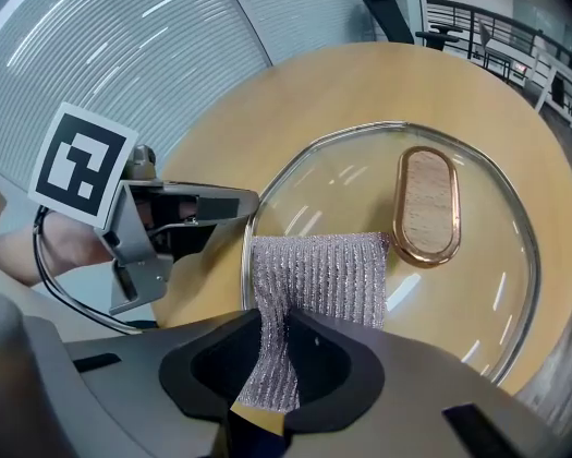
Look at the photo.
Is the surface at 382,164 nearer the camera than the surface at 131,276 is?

nope

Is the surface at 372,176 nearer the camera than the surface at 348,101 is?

yep

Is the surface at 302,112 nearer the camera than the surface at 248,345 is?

nope

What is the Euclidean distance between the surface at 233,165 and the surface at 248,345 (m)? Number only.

0.267

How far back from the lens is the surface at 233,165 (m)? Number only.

0.267

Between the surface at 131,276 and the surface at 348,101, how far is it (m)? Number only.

0.377

